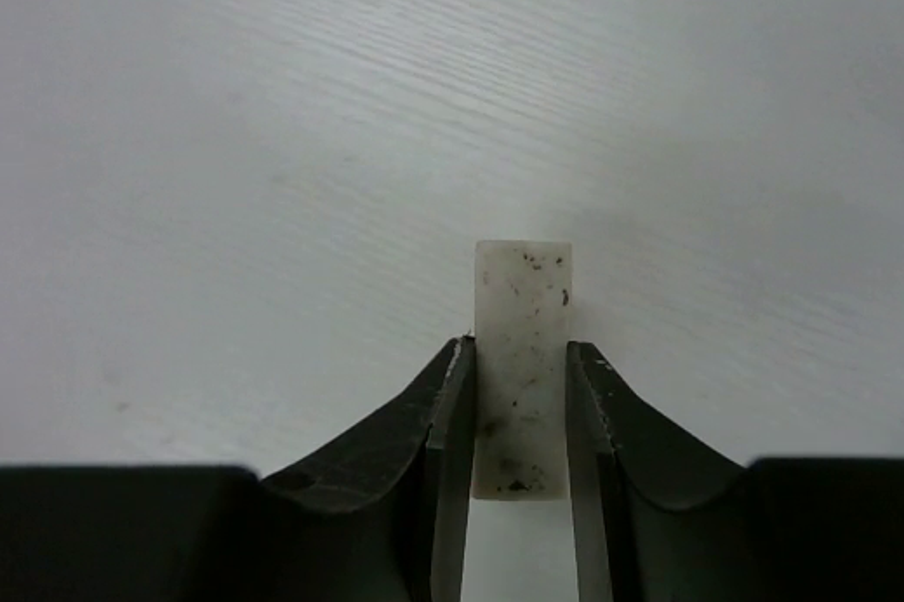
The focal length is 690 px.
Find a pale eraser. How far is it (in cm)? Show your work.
Pixel: (522, 279)
Edges: (521, 498), (523, 243)
Size in the image = sqrt((523 - 521)**2 + (498 - 243)**2) = 255 px
Actual size ~ 5.3 cm
Distance from the camera = focal length * actual size / size in the image = 690 * 5.3 / 255 = 14.3 cm
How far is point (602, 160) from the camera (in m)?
0.179
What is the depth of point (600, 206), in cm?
17.8
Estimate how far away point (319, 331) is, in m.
0.178
